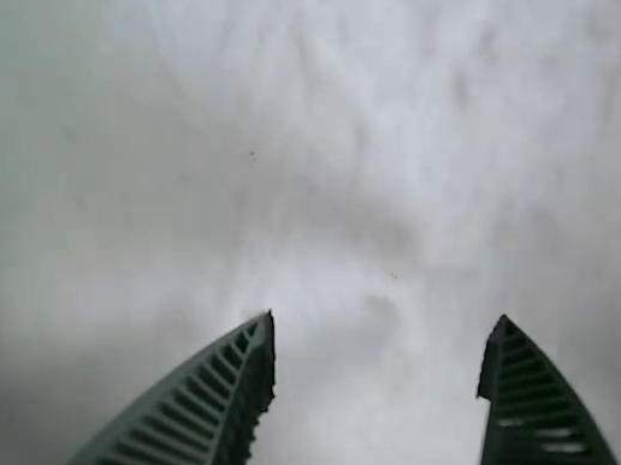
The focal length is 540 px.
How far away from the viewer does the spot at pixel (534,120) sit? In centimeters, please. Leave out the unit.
13.8
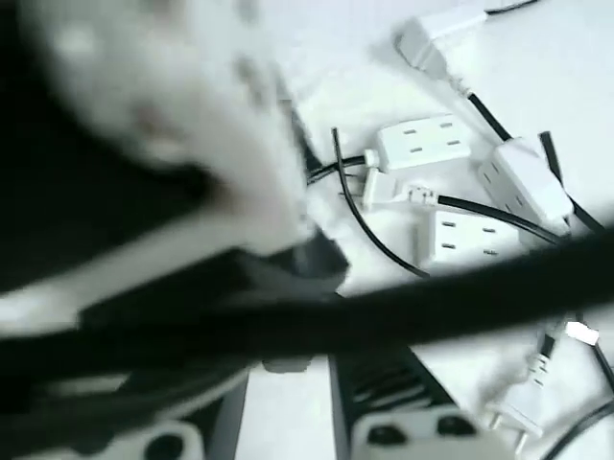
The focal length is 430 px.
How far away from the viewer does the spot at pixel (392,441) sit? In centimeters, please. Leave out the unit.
7.3
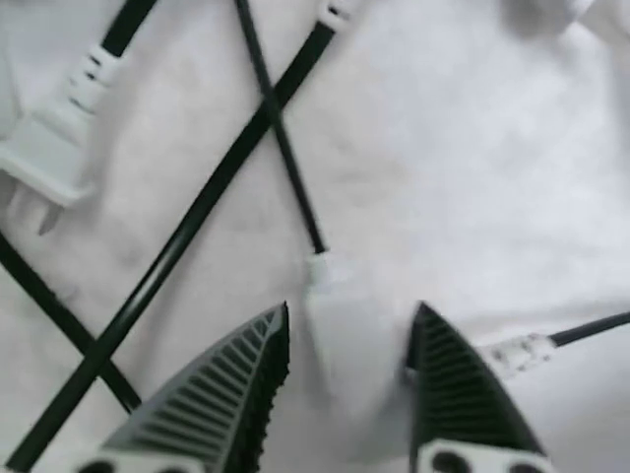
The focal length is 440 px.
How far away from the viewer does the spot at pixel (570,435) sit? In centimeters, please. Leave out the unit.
14.9
